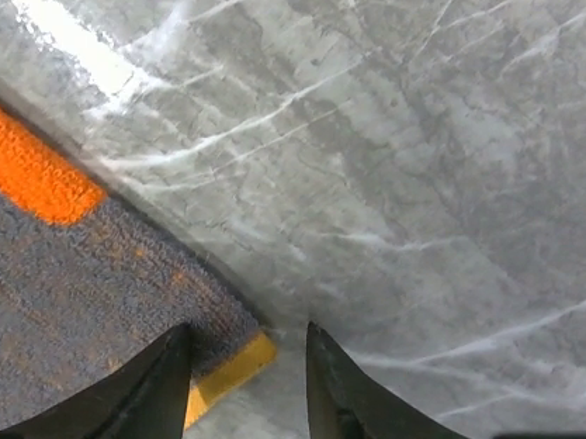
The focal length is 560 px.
What distance separates the orange edge strip seen at (259,351) from the camera? Answer: 6 inches.
